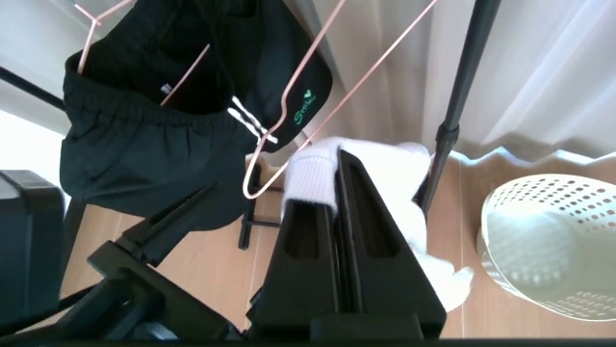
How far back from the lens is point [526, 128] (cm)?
100.6 cm
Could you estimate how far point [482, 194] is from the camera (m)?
1.214 m
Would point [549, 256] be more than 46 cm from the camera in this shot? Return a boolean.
True
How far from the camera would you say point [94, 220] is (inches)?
66.6 in
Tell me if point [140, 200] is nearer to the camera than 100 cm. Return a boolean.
True
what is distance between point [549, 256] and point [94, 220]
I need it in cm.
209.7 cm
